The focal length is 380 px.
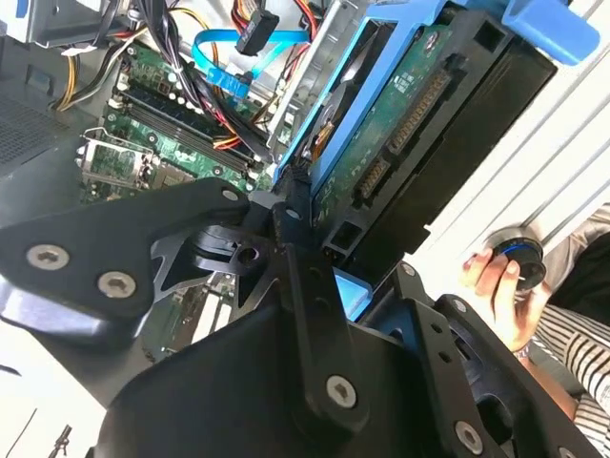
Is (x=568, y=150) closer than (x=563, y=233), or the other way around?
(x=568, y=150)

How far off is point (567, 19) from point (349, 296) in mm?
87

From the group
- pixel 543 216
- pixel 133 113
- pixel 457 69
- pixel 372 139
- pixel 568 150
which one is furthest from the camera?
pixel 543 216

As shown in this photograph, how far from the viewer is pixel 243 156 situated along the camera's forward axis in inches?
15.64

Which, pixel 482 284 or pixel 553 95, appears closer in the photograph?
pixel 553 95

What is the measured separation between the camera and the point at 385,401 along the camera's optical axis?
73mm

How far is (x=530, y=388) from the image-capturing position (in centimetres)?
8.9

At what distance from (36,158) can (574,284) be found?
34.17 inches

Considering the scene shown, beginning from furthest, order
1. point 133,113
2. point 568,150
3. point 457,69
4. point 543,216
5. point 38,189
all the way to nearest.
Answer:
point 543,216, point 568,150, point 133,113, point 38,189, point 457,69

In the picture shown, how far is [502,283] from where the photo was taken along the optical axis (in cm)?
42.4

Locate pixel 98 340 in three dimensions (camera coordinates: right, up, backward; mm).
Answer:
(-34, -19, -63)

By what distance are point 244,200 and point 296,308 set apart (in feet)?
0.143

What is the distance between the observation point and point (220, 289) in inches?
19.85

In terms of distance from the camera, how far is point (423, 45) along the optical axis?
107 millimetres

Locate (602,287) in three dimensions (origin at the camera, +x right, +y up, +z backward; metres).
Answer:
(0.550, -0.111, -0.686)

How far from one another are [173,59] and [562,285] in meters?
0.798

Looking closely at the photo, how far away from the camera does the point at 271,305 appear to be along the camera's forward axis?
3.29 inches

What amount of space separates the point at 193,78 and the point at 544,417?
0.318 meters

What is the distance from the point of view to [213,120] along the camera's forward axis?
13.35 inches

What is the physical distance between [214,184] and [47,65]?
0.377 metres

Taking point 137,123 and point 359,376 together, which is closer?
point 359,376

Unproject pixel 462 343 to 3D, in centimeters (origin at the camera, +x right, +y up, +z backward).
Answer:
(4.5, -3.3, -10.6)

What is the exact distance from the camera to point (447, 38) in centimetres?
9.5
